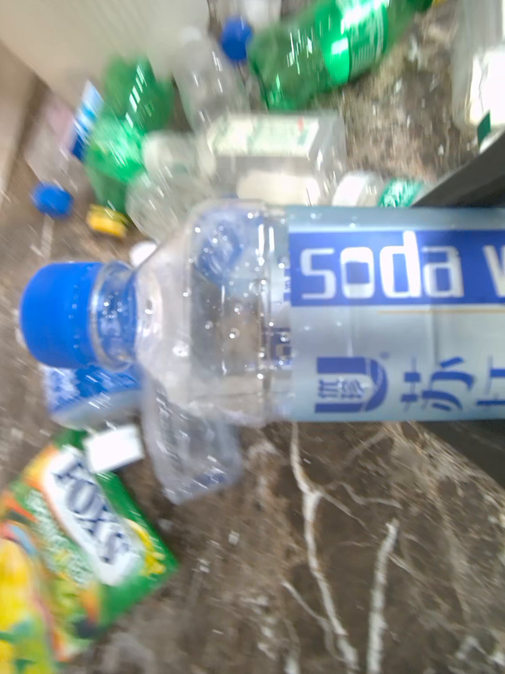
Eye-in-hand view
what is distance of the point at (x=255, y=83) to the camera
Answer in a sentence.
That's 28.0 centimeters.
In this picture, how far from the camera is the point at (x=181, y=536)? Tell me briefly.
Approximately 21.3 centimeters.
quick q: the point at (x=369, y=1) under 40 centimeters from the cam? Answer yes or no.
yes
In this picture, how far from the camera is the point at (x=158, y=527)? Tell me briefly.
21.9 centimeters.
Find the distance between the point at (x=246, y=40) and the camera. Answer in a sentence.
The depth is 25.7 centimeters.
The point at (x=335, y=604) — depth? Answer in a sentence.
I'd say 18.0 centimeters.
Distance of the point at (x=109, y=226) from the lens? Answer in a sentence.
Its depth is about 26.8 centimeters.
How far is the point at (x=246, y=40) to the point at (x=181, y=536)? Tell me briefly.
43.9 centimeters
